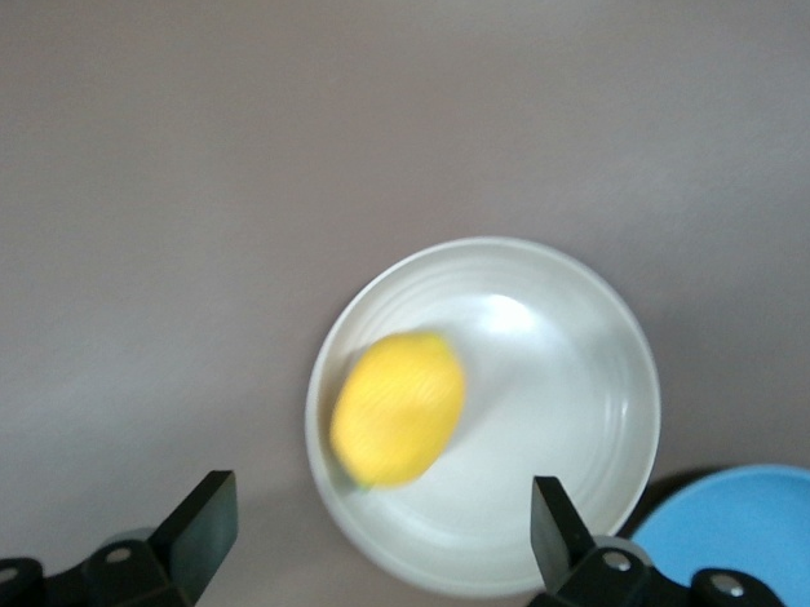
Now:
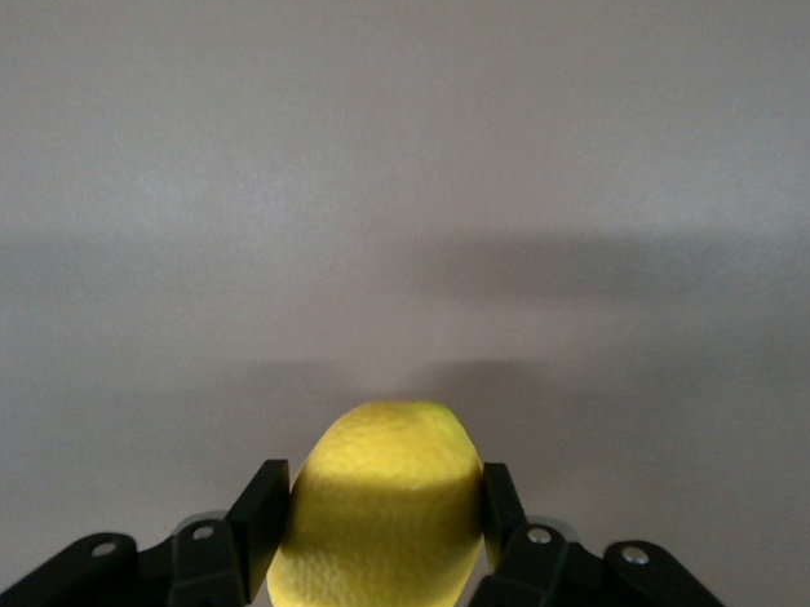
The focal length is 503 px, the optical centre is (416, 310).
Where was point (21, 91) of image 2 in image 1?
out of view
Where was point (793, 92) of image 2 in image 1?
[191, 326]
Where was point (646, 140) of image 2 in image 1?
[96, 397]
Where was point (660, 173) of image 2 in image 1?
[117, 417]
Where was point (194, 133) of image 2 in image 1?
out of view
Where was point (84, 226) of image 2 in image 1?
out of view
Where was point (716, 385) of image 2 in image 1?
[234, 559]
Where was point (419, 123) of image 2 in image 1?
out of view
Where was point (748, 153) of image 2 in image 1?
[178, 379]
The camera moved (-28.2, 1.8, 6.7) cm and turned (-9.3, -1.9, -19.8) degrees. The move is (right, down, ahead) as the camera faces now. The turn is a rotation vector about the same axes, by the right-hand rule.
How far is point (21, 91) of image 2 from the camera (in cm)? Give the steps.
Match in image 1: out of view, so can't triangulate
Estimated depth ≈ 22.8 cm
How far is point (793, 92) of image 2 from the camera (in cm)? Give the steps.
Match in image 1: (191, 326)
Lens distortion: small
Without the rotation = (191, 326) rotated by (9.3, 1.9, 19.8) degrees = (228, 171)
Shift in x = 228 − 793 = -565 px
Pixels from centre = 228 − 416 = -188 px
Depth = (focal length × move right − pixels from centre × move ahead) ÷ shift = (503 × (-28.2) − (-188) × 6.7) ÷ (-565) = (-14184.6 − (-1259.6)) ÷ (-565) = -12925 ÷ (-565) = 22.9 cm
